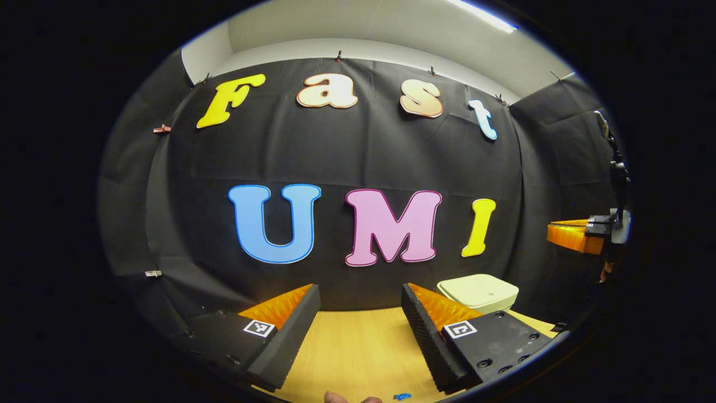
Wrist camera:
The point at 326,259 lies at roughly 59.6 cm from the camera.
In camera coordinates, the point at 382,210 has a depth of 59.9 cm.
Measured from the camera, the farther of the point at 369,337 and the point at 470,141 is the point at 470,141.
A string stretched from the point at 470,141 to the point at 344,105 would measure 56.5 cm.
